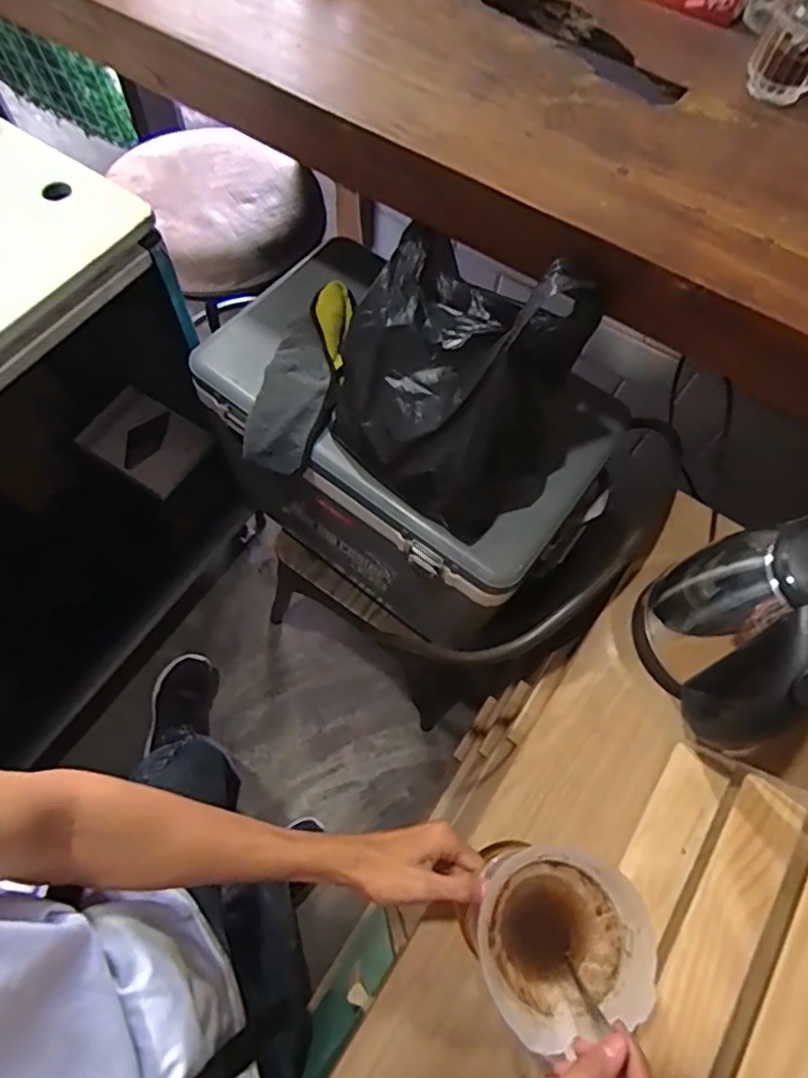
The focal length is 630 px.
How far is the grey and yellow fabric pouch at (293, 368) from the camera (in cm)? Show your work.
Endpoints: (339, 280), (268, 469)
Real size ≈ 25.2 cm
Size in the image = √((339 − 268)² + (469 − 280)²) = 202 px
Depth = focal length × real size ÷ size in the image = 630 × 25.2 ÷ 202 = 78.6 cm
